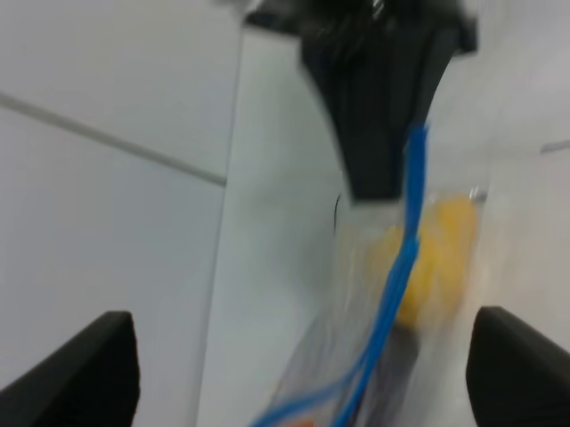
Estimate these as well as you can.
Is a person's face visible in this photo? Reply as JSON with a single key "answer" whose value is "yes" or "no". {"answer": "no"}
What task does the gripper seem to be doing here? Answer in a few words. Handling a blue strip or cable
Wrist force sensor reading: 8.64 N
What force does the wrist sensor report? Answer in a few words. 8.64 N
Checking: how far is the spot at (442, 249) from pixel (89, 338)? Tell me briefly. My estimate is 12.3 inches.
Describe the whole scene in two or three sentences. A blurry view shows a pale surface with a thin grey line across its left side and dark gripper fingers at the lower corners. A long blue strip curves up through the middle towards a black, blocky object at the top. Behind the strip is something yellow that seems to be in clear plastic.
